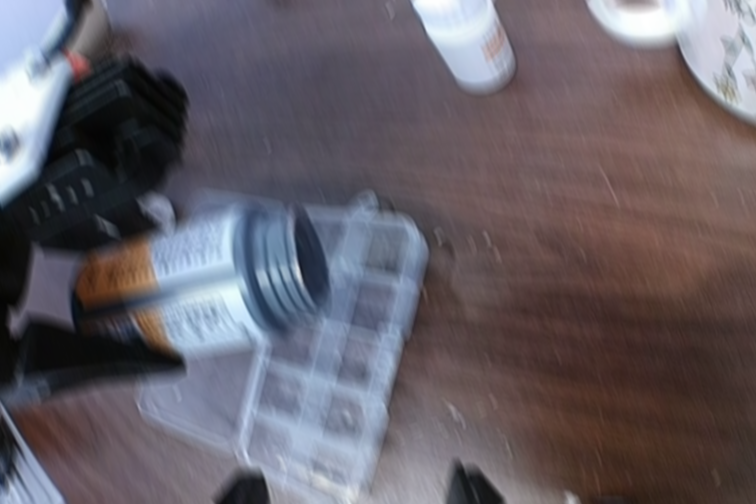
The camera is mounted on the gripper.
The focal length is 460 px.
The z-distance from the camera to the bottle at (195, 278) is 0.153 m.
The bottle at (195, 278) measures 0.049 m across.
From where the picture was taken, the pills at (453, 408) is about 0.174 m away.
